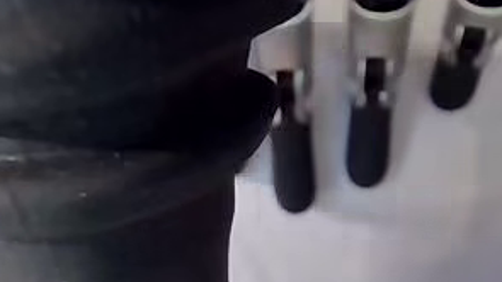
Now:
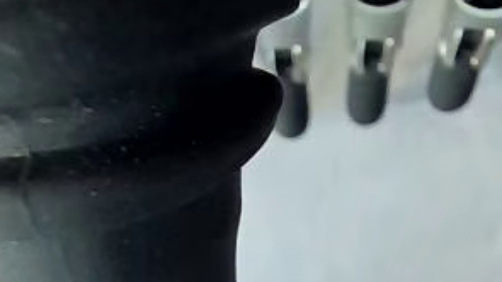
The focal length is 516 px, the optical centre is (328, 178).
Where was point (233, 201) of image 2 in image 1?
on the gripper
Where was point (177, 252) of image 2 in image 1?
on the gripper
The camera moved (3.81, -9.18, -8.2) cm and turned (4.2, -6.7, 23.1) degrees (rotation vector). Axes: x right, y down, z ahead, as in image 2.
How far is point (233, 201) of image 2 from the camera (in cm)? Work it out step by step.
Match in image 1: it moves with the camera, so can't triangulate
Estimated depth ≈ 7.1 cm
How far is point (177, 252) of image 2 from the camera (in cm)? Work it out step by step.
Match in image 1: it moves with the camera, so can't triangulate
Estimated depth ≈ 6.3 cm
